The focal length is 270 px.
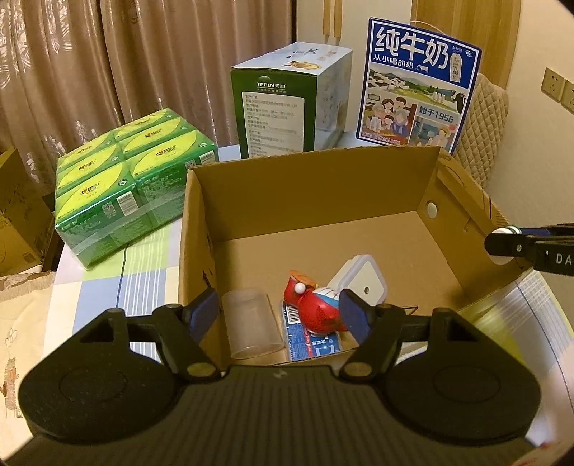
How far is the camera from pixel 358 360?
64 mm

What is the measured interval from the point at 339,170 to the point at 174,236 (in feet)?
0.824

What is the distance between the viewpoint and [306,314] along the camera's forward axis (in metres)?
0.229

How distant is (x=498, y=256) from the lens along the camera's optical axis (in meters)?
0.167

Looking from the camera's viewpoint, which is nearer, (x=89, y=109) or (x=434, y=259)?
(x=434, y=259)

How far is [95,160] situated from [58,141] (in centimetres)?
117.2

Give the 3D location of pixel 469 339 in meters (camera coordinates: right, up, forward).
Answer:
(0.062, -0.037, 0.067)

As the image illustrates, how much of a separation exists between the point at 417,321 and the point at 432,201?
33.2 cm

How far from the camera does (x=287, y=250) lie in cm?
35.9

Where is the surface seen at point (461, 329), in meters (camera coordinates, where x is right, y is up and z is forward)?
(0.062, -0.035, 0.072)

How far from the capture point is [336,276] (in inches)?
10.77

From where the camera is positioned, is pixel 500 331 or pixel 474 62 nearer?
pixel 500 331

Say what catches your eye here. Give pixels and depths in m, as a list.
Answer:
- toy (312, 305): 0.227 m

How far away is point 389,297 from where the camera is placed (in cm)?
30.7

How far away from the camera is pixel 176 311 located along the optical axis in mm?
99

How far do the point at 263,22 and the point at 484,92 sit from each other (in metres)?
1.020

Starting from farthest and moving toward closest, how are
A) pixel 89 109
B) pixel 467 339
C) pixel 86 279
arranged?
pixel 89 109 > pixel 86 279 > pixel 467 339

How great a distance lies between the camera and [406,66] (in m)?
0.401
